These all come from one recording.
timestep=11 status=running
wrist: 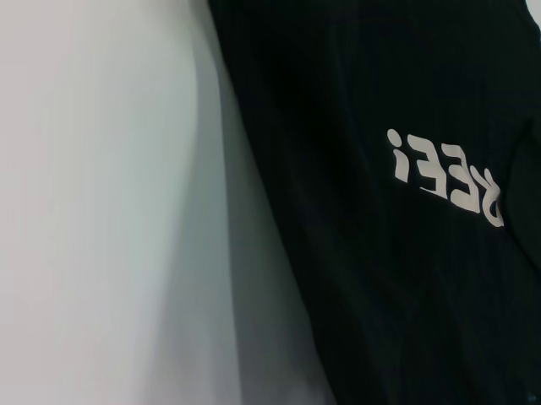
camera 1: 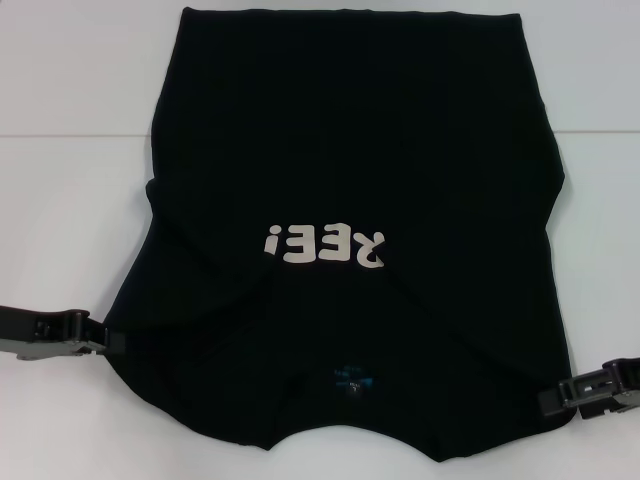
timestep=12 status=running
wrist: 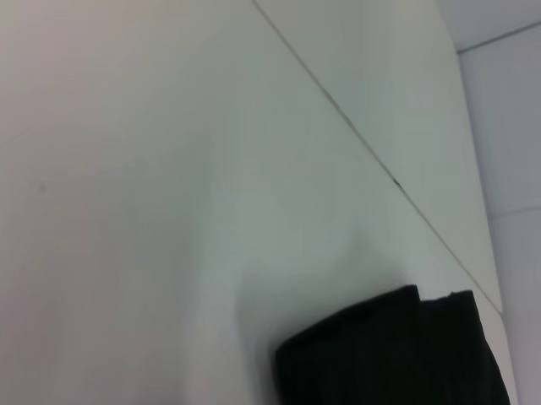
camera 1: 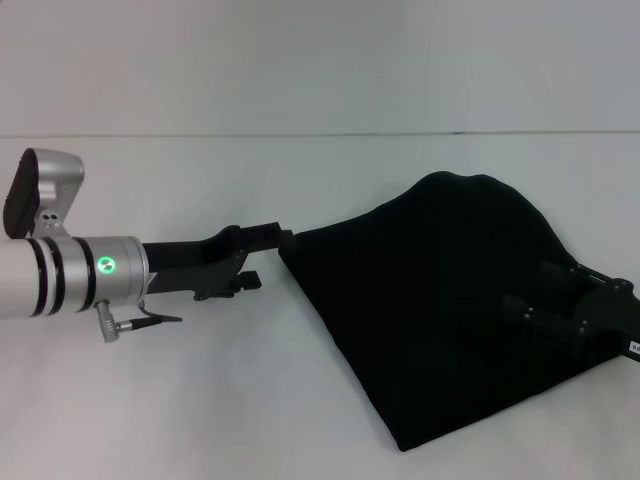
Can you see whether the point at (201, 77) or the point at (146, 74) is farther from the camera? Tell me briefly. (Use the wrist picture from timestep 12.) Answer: The point at (201, 77) is the farther one.
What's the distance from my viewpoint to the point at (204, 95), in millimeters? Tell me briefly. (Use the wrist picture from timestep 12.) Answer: Close to 242 mm.
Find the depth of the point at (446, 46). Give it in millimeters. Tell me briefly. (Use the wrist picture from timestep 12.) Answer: It's 962 mm away.
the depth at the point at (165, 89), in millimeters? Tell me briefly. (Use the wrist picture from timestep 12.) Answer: Around 218 mm.
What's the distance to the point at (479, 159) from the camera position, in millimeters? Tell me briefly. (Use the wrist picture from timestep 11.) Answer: 412 mm or so.
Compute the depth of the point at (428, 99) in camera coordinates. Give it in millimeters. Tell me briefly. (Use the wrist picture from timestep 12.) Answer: Roughly 701 mm from the viewpoint.
